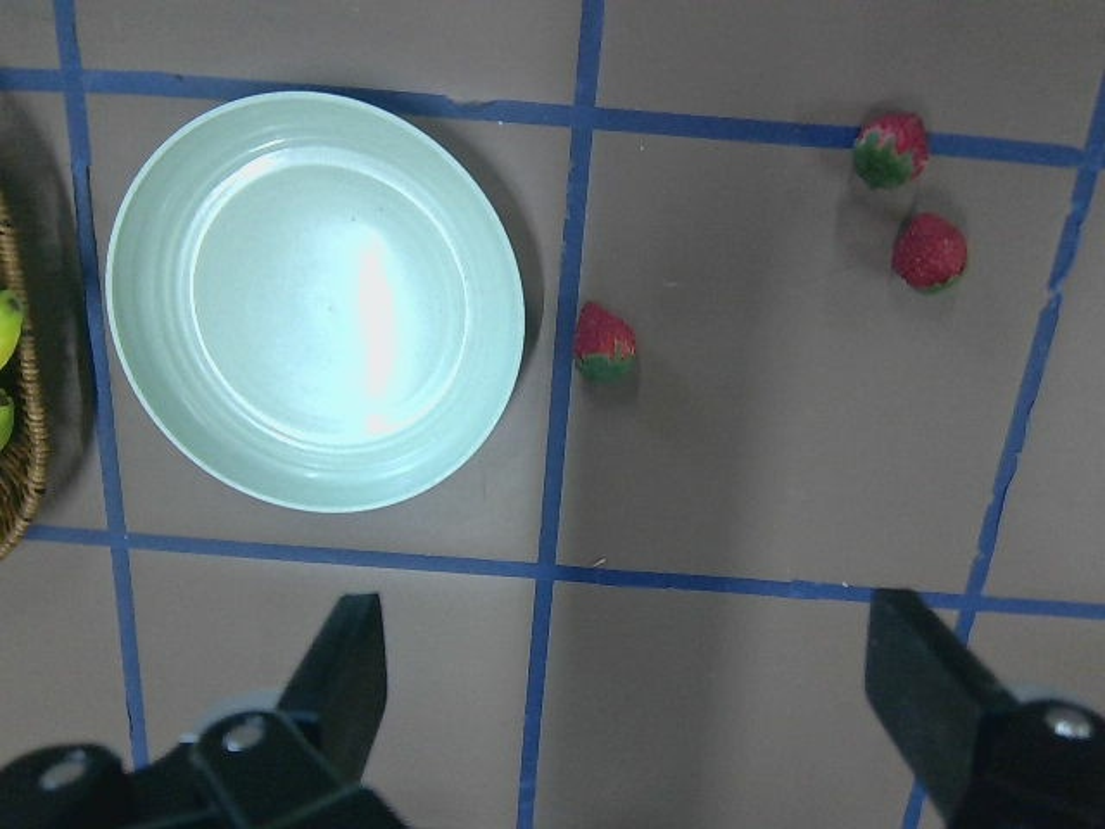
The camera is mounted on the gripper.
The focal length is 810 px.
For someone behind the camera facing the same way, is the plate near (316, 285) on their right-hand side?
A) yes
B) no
B

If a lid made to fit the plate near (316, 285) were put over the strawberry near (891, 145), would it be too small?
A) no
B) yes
A

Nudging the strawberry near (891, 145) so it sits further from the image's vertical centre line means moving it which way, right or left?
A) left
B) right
B

